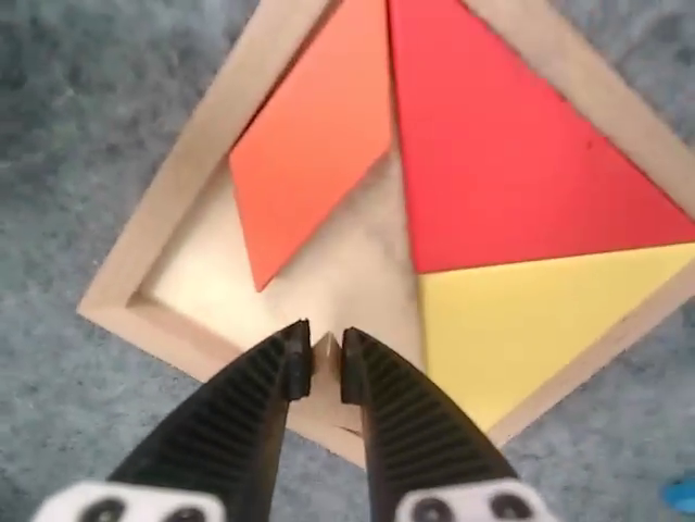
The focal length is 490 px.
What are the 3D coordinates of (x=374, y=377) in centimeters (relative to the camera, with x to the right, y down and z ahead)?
(0.3, 2.5, 10.6)

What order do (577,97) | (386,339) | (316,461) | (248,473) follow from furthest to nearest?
1. (316,461)
2. (386,339)
3. (577,97)
4. (248,473)

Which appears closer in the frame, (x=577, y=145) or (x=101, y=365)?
(x=577, y=145)

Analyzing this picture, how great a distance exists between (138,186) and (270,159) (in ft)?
0.121

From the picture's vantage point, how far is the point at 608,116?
0.334ft

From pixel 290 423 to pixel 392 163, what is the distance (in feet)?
0.267

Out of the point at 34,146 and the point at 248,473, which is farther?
the point at 34,146

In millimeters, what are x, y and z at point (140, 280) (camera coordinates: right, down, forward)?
(-54, 5, 123)

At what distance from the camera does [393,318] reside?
5.25 inches

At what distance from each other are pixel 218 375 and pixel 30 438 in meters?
0.100

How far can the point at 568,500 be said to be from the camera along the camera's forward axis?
0.168 m

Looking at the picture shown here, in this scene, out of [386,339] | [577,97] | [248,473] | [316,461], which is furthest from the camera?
[316,461]

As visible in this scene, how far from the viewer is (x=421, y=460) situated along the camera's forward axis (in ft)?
0.278

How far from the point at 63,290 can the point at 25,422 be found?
5.4 centimetres

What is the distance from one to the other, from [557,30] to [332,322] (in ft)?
0.281

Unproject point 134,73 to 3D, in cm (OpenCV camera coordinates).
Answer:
(-4.9, -4.1, 10.8)

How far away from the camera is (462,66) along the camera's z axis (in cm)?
9.7

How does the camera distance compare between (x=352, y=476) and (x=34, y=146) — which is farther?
(x=352, y=476)

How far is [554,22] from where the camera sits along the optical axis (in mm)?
95

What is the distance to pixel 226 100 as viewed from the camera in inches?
4.07

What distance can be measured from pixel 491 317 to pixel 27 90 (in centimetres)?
12.1

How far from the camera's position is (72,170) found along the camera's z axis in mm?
118

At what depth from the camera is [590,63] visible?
9.8 cm
